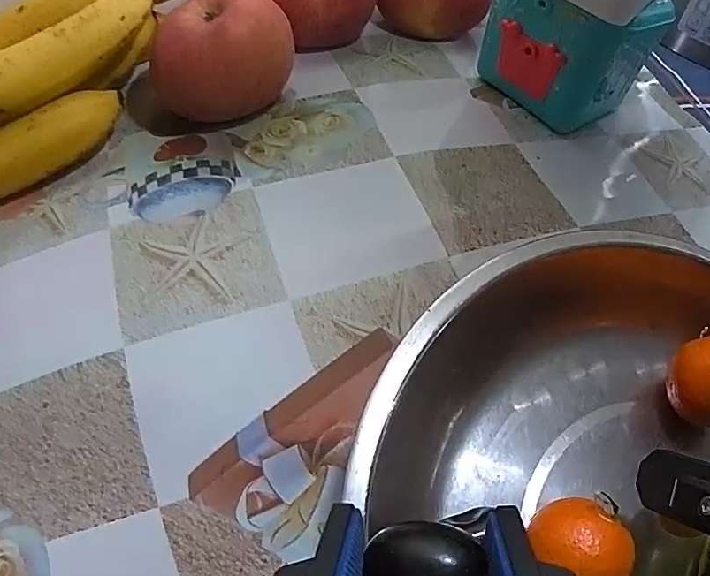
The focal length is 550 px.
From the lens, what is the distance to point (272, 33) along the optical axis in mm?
236

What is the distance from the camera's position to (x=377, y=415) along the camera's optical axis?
5.92 inches

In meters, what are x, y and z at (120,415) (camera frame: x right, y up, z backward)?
(-0.085, -0.042, -0.178)

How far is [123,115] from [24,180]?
69 millimetres

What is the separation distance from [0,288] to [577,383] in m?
0.25

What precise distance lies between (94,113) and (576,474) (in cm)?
26.5

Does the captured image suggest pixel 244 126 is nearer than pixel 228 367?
No

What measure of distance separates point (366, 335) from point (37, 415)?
0.428ft

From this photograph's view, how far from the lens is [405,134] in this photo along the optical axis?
26.3 centimetres

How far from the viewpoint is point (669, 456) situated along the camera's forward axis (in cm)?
13.7

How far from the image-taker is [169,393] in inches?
7.22

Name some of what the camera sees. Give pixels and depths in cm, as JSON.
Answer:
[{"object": "teal toy box", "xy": [564, 47], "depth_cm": 23.5}, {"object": "steel bowl", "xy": [586, 259], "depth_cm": 19.1}]

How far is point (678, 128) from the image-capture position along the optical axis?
295 millimetres

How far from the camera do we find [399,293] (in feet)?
0.69

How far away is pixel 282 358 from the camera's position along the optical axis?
0.19 m

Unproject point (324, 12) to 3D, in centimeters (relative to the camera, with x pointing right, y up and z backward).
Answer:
(-2.1, 15.6, -27.9)

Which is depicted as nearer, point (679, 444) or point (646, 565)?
point (646, 565)

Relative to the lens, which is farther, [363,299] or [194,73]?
[194,73]
